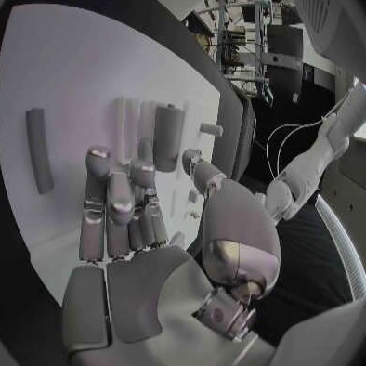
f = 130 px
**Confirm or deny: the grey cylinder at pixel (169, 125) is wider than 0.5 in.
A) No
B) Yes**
B

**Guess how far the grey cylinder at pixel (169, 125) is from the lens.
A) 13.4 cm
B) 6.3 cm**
A

